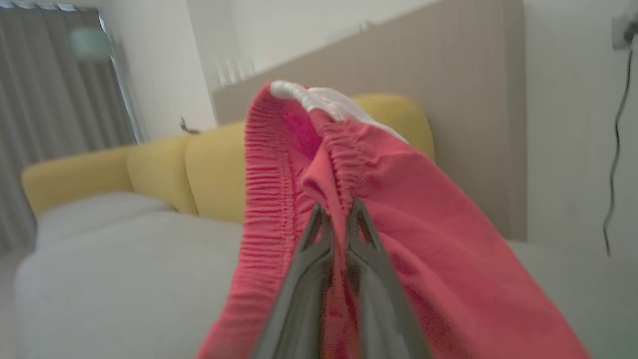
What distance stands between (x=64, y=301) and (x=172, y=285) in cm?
25.8

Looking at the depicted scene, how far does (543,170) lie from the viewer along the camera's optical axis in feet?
2.760

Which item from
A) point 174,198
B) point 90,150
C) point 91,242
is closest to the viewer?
point 91,242

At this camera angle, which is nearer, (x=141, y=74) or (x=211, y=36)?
(x=211, y=36)

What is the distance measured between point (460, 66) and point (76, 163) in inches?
101.42

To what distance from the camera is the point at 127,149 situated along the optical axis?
2322mm

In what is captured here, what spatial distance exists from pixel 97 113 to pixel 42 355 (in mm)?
3111

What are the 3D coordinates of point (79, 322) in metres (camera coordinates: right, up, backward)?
(-0.432, -0.259, -0.516)

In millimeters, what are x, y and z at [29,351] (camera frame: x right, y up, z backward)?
(-511, -304, -493)

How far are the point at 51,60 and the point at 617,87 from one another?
3852 mm

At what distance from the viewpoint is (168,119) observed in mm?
2261

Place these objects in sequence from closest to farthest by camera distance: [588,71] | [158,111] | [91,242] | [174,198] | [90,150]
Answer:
[588,71] < [91,242] < [174,198] < [158,111] < [90,150]

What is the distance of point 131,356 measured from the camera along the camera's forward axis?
0.412 m

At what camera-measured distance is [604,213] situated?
75.1cm

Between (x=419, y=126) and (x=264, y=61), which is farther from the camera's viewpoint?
(x=264, y=61)

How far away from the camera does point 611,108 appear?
0.689 metres

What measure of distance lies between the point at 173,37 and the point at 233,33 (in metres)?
0.403

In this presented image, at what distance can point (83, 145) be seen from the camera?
2815mm

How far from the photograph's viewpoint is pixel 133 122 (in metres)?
2.994

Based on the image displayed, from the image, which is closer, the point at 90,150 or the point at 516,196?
the point at 516,196

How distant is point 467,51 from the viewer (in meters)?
0.685

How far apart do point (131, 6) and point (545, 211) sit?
9.726 feet

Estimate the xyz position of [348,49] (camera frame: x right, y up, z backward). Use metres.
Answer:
(0.099, 0.432, -0.940)
